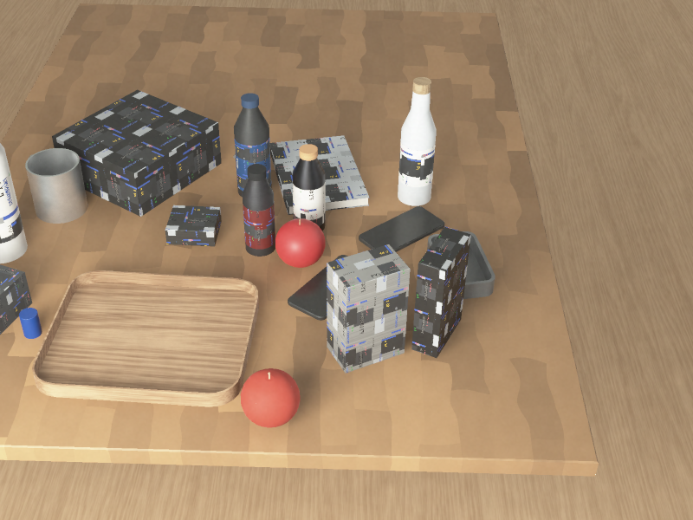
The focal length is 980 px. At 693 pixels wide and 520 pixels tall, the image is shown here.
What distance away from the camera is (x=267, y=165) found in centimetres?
172.1

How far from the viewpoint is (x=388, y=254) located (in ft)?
4.496

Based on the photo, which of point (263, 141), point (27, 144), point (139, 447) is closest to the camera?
point (139, 447)

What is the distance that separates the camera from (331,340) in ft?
4.685

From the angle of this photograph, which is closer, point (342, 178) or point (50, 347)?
point (50, 347)

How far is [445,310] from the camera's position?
4.602 ft

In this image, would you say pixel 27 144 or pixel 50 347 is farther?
pixel 27 144

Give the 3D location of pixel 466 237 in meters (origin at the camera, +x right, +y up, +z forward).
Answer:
(0.171, 0.031, 1.397)

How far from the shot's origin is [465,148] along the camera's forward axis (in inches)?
74.64

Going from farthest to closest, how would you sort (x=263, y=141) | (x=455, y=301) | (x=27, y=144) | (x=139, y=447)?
(x=27, y=144)
(x=263, y=141)
(x=455, y=301)
(x=139, y=447)

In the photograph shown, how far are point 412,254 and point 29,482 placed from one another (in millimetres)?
1005

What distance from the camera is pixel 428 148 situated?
167.5 cm

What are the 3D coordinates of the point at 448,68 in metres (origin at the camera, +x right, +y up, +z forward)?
(0.224, 0.422, 2.156)

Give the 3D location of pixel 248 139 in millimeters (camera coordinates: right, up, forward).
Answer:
(-168, 206, 1672)

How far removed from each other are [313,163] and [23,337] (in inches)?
20.65

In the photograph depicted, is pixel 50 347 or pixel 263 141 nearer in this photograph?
pixel 50 347

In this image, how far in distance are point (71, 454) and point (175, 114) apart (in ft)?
2.383

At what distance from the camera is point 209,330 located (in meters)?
1.475

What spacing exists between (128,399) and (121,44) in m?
1.118

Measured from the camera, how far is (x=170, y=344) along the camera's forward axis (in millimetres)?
1451

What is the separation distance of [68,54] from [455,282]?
1202 mm

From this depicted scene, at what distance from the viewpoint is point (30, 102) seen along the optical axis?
2011 millimetres

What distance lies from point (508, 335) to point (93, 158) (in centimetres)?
77.3
